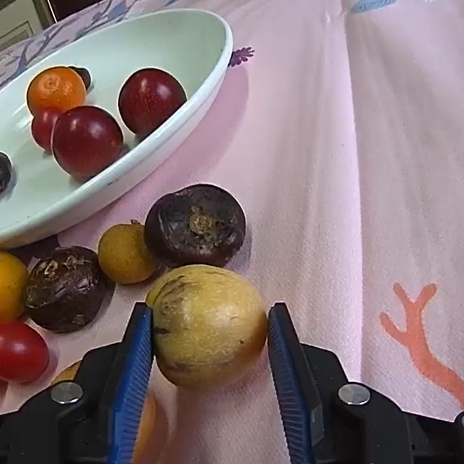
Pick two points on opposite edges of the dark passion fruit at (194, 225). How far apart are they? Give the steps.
True span ≈ 3.9 cm
Endpoints: (145, 225), (245, 225)
Span in the image = 245 − 145 = 100 px
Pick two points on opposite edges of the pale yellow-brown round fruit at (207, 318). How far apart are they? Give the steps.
True span ≈ 3.6 cm
Endpoints: (199, 265), (218, 387)
Span in the image = √((218 − 199)² + (387 − 265)²) = 123 px
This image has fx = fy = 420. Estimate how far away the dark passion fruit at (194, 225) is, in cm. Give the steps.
Distance = focal length × true span ÷ span in the image = 420 × 3.9 ÷ 100 = 16.4 cm
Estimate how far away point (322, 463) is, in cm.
6.2
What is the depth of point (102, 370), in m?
0.09
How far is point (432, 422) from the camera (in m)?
0.07
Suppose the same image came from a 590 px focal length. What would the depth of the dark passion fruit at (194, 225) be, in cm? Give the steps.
Distance = focal length × true span ÷ span in the image = 590 × 3.9 ÷ 100 = 23.0 cm
